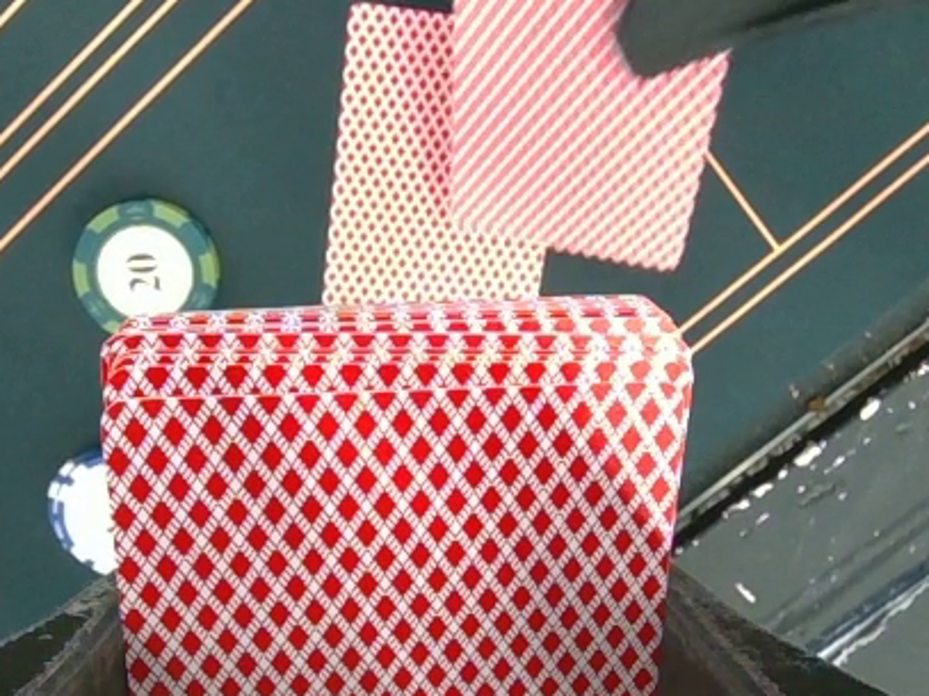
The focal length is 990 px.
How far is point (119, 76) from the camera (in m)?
0.269
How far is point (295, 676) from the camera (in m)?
0.111
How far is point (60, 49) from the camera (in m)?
0.266
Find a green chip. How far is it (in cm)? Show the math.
Location: (147, 254)
Edge pixels: (75, 278), (214, 242)
Apparent size = √((214 − 75)² + (278 − 242)²) = 144 px
Real size ≈ 4.1 cm
Distance = focal length × real size / apparent size = 990 × 4.1 / 144 = 28.2 cm
